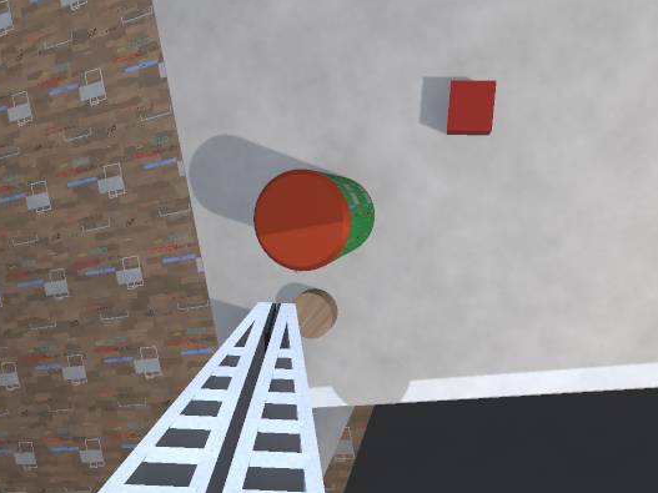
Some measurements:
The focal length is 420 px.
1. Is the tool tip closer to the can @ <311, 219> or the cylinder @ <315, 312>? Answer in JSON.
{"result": "can"}
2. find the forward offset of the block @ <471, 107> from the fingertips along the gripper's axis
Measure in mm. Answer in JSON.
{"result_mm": 245}
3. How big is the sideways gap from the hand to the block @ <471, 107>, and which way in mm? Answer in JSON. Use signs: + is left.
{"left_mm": -121}
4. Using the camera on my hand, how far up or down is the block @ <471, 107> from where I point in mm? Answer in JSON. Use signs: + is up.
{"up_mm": 22}
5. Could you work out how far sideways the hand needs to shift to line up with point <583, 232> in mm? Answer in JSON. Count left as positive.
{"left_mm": -221}
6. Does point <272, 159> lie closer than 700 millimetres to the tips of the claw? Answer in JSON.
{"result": true}
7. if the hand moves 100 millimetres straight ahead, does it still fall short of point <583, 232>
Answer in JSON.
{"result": true}
